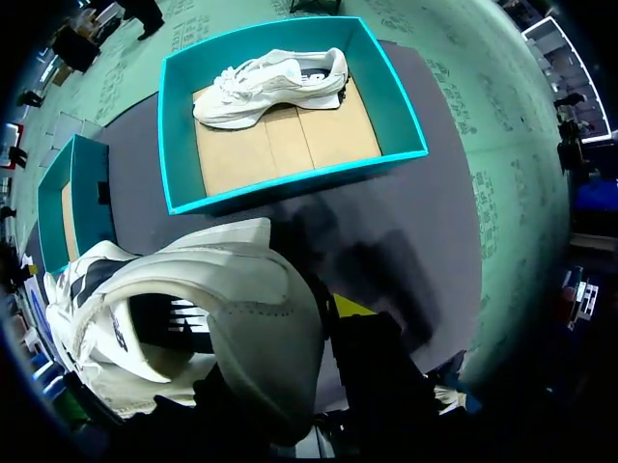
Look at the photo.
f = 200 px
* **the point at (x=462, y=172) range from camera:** 16 in
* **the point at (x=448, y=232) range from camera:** 16 in
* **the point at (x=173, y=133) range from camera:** 9 in
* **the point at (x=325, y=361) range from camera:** 16 in
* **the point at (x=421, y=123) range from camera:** 16 in
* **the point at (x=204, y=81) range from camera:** 12 in
